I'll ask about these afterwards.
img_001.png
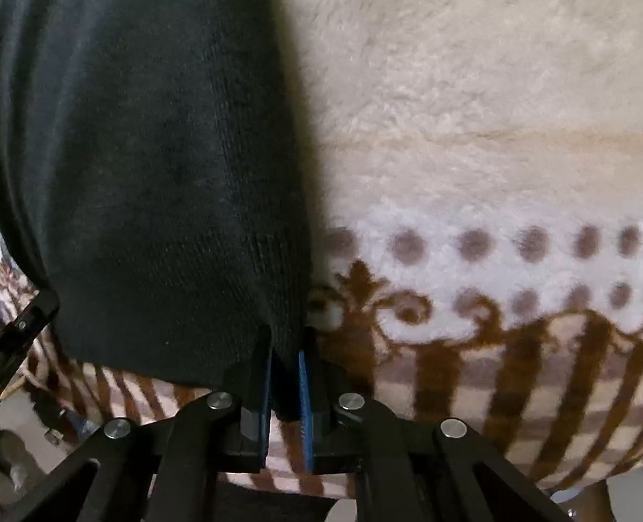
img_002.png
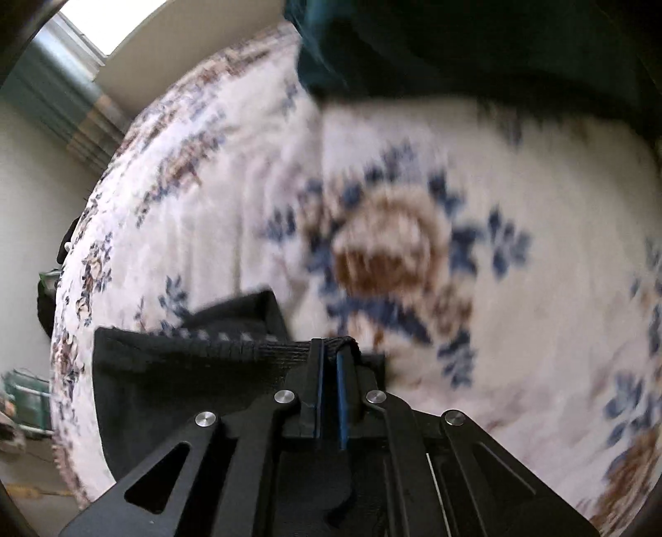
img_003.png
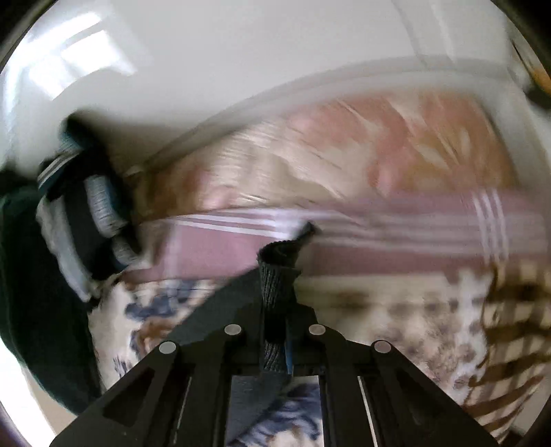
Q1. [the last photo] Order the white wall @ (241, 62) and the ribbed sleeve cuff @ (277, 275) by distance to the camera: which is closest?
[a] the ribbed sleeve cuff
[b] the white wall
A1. a

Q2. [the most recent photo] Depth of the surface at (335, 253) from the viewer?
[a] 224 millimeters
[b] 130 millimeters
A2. b

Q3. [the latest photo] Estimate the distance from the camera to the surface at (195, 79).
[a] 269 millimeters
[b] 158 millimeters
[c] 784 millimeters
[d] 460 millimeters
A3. b

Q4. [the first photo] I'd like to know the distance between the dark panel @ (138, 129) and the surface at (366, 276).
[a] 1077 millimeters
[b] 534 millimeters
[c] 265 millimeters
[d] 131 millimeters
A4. d

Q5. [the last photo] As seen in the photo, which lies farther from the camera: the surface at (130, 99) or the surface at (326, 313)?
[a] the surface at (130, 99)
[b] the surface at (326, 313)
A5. a

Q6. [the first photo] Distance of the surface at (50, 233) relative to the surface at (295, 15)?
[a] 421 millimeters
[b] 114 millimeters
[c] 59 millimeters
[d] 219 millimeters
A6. d

